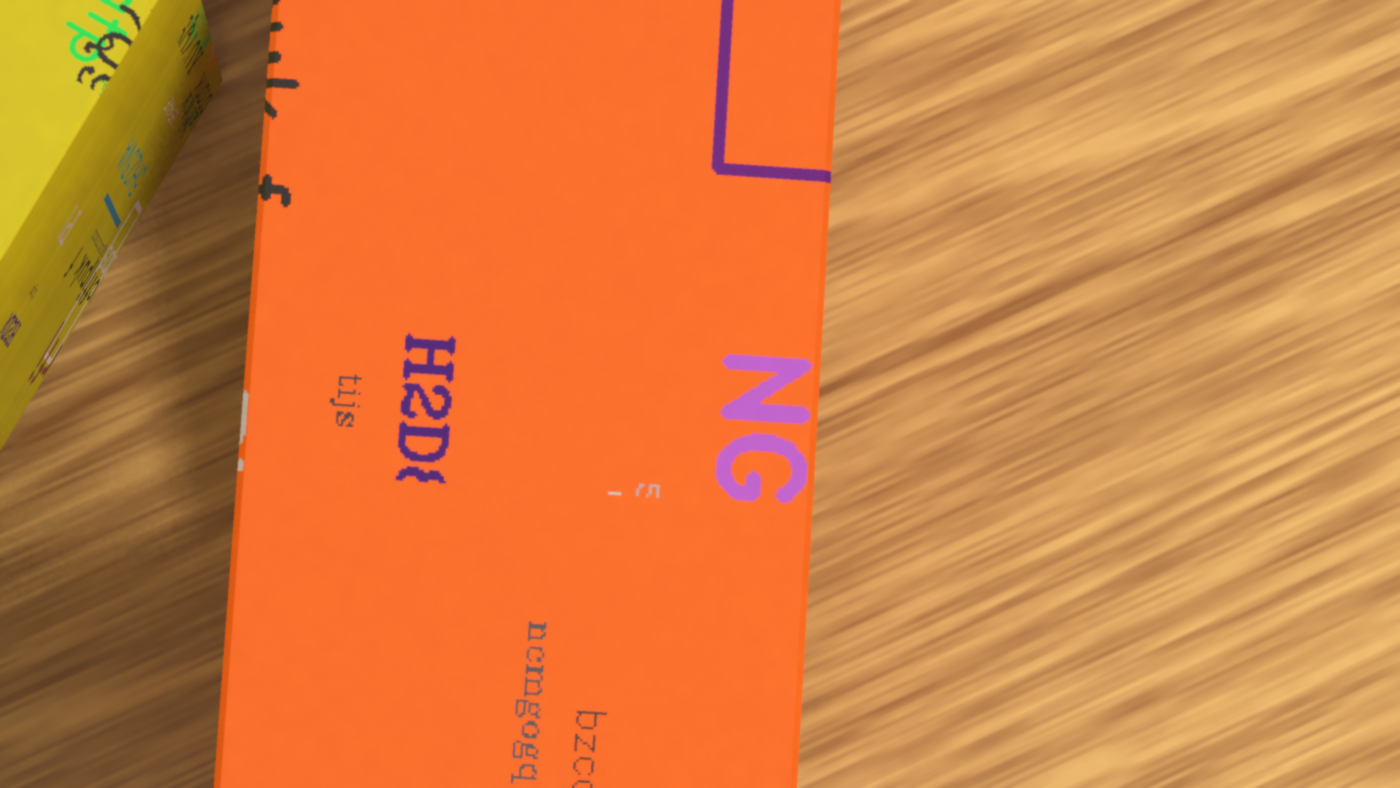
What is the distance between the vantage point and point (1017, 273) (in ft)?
1.937

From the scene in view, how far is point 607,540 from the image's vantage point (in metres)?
0.505

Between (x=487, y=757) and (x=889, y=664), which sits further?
(x=889, y=664)

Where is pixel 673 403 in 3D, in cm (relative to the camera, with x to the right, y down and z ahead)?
(-0.3, 0.1, 50.8)

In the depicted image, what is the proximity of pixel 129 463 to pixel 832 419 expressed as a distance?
95mm

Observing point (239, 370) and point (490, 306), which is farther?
point (239, 370)

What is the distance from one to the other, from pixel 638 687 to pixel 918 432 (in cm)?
9.6

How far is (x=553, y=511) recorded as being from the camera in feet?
1.657

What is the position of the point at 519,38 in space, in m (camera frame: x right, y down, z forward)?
(-0.021, -0.042, 0.513)

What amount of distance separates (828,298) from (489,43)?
91mm

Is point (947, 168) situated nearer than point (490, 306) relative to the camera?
No

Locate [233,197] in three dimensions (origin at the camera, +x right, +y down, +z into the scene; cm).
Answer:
(-6.3, -2.7, 58.6)

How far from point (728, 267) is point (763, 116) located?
1.9 centimetres

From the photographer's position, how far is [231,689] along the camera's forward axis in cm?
50.0

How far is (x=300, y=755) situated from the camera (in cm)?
50.0

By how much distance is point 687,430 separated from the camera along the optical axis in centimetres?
50.7

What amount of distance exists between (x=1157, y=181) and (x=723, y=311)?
0.105 m

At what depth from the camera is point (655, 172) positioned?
51.1 cm

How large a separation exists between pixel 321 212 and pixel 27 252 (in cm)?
3.9

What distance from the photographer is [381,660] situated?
0.502 m

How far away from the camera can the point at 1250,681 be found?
58.4 cm
